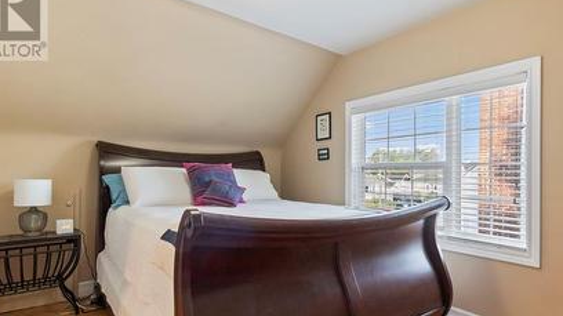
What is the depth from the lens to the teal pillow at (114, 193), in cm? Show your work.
Edge pixels: (109, 173), (120, 206)
True size parallel to the image plane ≈ 30.5 cm
Apparent size = √((120 - 109)² + (206 - 173)²) = 35 px
Focal length ≈ 340 px
Distance = focal length · true size / apparent size = 340 · 30.5 / 35 = 296.3 cm
